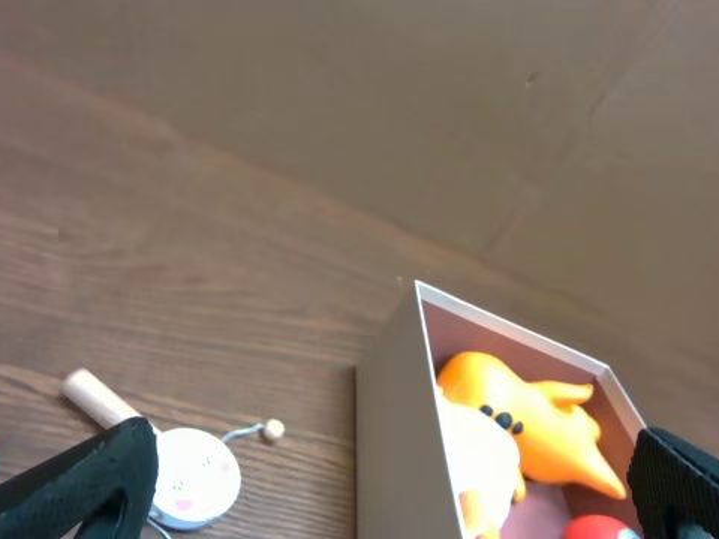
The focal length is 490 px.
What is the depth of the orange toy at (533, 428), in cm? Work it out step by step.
Physical span ≈ 7.0 cm
Opposite edges: (521, 470), (548, 380)
Span in pixels = √((548 - 521)² + (470 - 380)²) = 94 px
Distance = focal length × physical span / span in pixels = 490 × 7.0 / 94 = 36.5 cm
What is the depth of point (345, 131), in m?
0.578
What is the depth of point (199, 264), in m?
0.385
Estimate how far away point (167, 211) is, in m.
0.414
